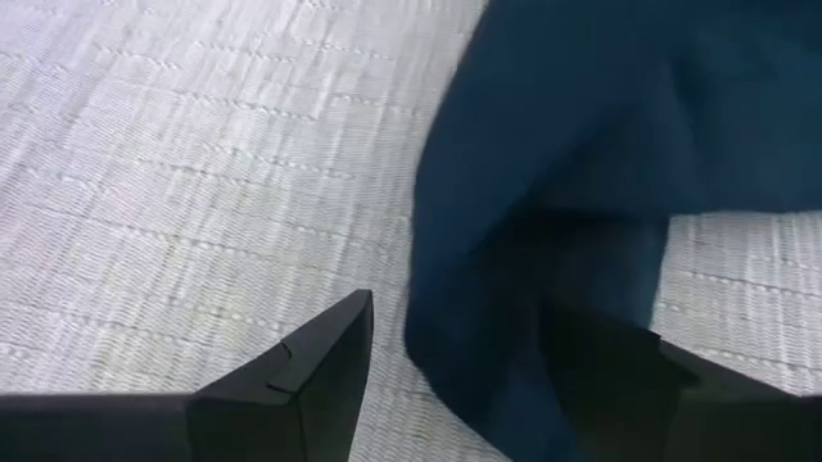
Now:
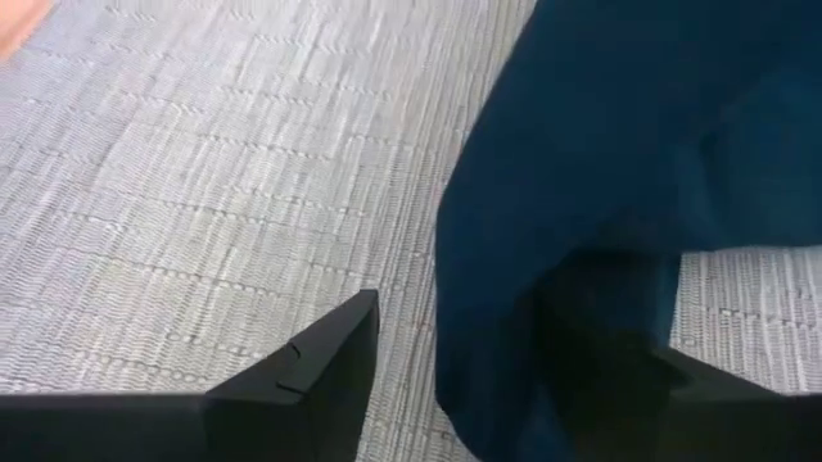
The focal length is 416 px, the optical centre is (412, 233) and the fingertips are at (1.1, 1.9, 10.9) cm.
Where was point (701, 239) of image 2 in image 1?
[685, 195]
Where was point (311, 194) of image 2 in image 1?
[294, 155]
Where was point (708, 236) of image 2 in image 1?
[692, 193]
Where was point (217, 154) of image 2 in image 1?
[197, 112]
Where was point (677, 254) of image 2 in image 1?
[665, 217]
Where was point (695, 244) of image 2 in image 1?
[678, 201]
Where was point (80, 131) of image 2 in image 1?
[51, 86]
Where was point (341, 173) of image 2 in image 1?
[325, 134]
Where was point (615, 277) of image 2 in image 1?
[602, 240]
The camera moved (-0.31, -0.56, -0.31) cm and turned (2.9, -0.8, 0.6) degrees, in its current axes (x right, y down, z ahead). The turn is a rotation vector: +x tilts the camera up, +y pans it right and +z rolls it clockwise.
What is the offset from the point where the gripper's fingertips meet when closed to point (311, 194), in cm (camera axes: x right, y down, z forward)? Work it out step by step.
In image 1: (294, 155)
Lens distortion: small
With the camera's turn undone = (294, 155) rotated by (-2.9, 0.8, -0.6) degrees = (300, 178)
Parallax in y = 178 - 194 = -16 px
Pixels from centre = 178 - 233 = -55 px
Depth = (focal length × move down - pixels from centre × move ahead) / parallax = (416 × (-0.56) - (-55) × (-0.31)) / (-16) = (-232.96 - 17.05) / (-16) = -250.01 / (-16) = 15.6 cm
Right of the camera = (x - centre x) × depth / focal length = (311 - 412) × 15.6 / 416 = -3.8 cm
Down from the camera = (y - centre y) × depth / focal length = (194 - 233) × 15.6 / 416 = -1.5 cm
Offset = (right, down, depth) - fingertips = (-3.8, -1.5, 15.6) - (1.1, 1.9, 10.9) = (-4.9, -3.4, 4.7) cm
Between the fingers? no
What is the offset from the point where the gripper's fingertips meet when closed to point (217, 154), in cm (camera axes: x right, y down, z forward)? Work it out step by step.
In image 1: (197, 112)
Lens distortion: small
With the camera's turn undone = (197, 112) rotated by (-2.9, 0.8, -0.6) degrees = (206, 137)
Parallax in y = 137 - 154 = -17 px
Pixels from centre = 137 - 233 = -96 px
Depth = (focal length × move down - pixels from centre × move ahead) / parallax = (416 × (-0.56) - (-96) × (-0.31)) / (-17) = (-232.96 - 29.76) / (-17) = -262.72 / (-17) = 15.5 cm
Right of the camera = (x - centre x) × depth / focal length = (217 - 412) × 15.5 / 416 = -7.3 cm
Down from the camera = (y - centre y) × depth / focal length = (154 - 233) × 15.5 / 416 = -2.9 cm
Offset = (right, down, depth) - fingertips = (-7.3, -2.9, 15.5) - (1.1, 1.9, 10.9) = (-8.4, -4.8, 4.6) cm
Between the fingers? no
